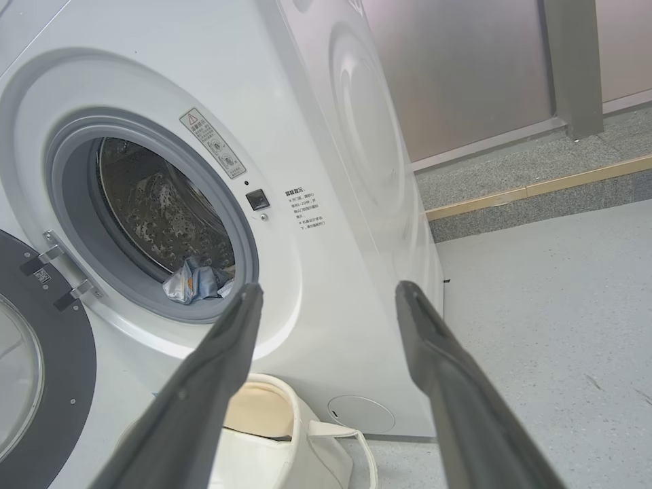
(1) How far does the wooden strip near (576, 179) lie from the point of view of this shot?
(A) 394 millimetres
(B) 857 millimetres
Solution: (B) 857 millimetres
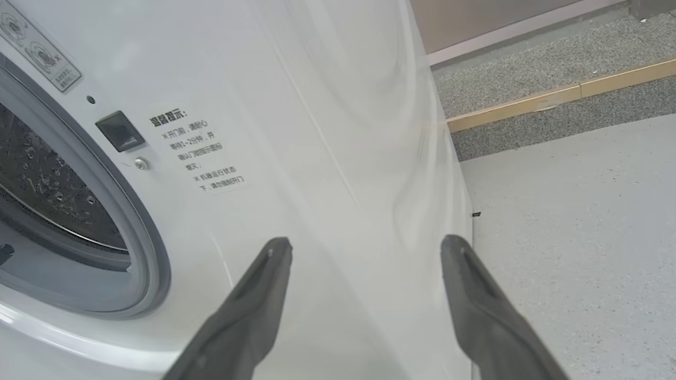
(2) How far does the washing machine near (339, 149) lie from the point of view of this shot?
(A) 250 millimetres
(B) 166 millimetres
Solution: (A) 250 millimetres
